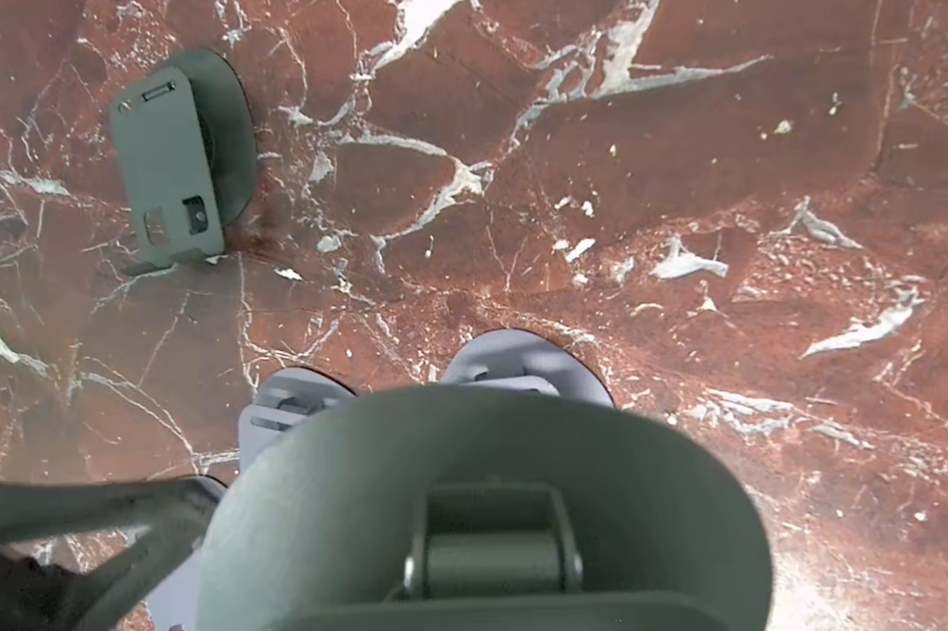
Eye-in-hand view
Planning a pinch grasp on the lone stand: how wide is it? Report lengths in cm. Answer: 7 cm
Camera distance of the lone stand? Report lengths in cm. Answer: 30 cm
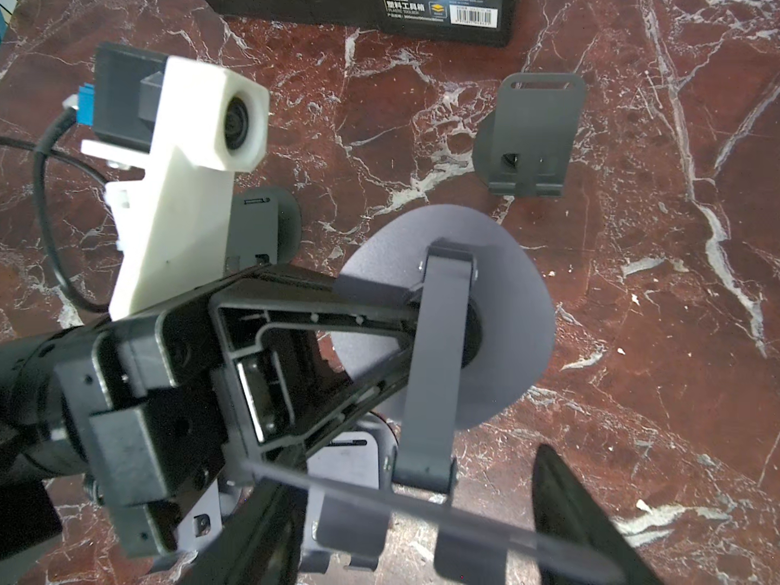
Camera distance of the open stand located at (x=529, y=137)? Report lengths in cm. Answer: 27 cm
